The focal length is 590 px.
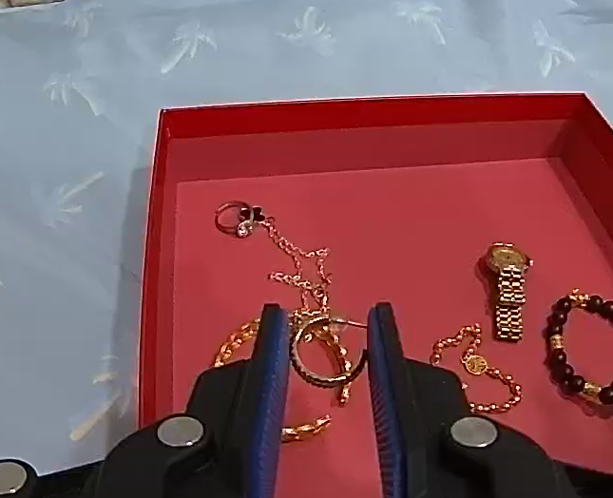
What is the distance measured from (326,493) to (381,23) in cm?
31.7

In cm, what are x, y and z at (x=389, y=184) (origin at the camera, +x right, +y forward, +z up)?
(4.6, 32.0, 3.5)

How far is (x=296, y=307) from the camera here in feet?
0.87

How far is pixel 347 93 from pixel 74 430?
0.25m

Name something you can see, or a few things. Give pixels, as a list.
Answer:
- thin chain (301,258)
- ring (235,219)
- open gold bangle (320,354)
- gold chain bracelet (240,339)

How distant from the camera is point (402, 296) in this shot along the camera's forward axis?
27.1cm

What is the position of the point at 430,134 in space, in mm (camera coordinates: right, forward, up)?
(68, 314, 63)

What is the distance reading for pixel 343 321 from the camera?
0.858 ft

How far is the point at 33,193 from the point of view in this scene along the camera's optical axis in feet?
0.99

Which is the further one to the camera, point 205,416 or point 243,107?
point 243,107

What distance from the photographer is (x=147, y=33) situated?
0.39 metres

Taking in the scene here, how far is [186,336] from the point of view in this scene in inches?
9.94

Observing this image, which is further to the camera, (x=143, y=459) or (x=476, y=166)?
(x=476, y=166)

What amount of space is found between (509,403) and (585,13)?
1.154 feet

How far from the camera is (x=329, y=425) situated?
22.8cm

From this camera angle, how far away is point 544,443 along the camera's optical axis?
0.730ft

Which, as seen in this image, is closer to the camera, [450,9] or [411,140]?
[411,140]

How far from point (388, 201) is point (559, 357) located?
0.12 meters
